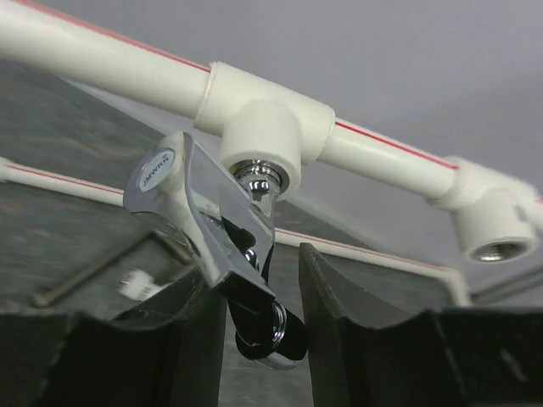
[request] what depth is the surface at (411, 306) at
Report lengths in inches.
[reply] 25.6 inches
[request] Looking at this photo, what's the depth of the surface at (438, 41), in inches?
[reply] 17.1 inches
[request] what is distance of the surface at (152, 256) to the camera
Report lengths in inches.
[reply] 19.6 inches
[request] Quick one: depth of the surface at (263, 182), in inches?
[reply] 5.3 inches
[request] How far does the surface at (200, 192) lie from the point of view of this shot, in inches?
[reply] 3.7 inches
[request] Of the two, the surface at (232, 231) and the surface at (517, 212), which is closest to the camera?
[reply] The surface at (232, 231)
